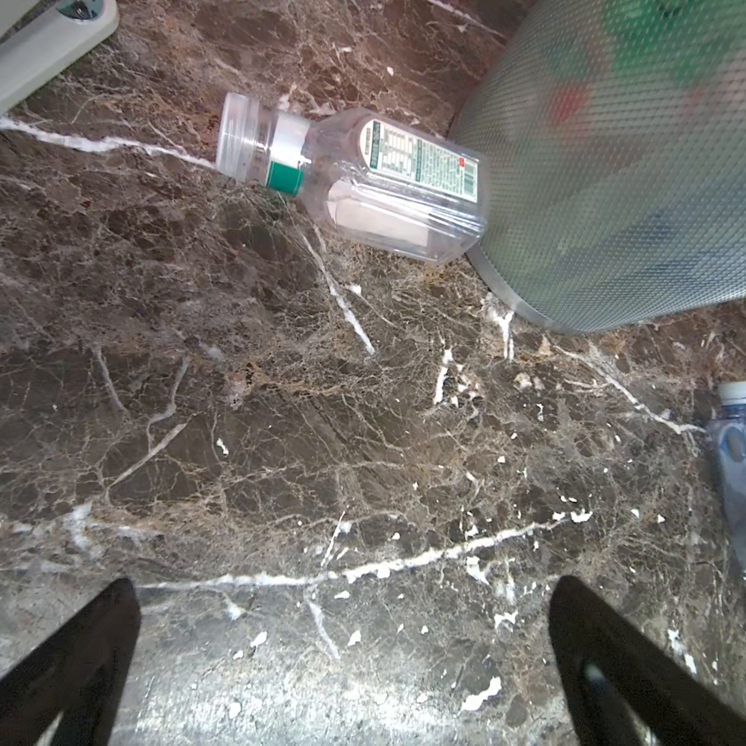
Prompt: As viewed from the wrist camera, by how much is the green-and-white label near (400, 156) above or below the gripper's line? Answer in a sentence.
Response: Shift 78 millimetres up to line up.

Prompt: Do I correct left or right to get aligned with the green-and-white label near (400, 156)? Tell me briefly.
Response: Going by the photo, right.

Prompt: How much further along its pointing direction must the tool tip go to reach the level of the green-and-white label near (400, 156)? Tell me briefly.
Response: Looks like 199 millimetres.

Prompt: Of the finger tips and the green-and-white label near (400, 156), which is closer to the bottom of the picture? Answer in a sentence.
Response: The finger tips are nearer the bottom of the picture than the green-and-white label near (400, 156).

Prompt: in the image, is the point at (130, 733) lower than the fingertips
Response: Yes.

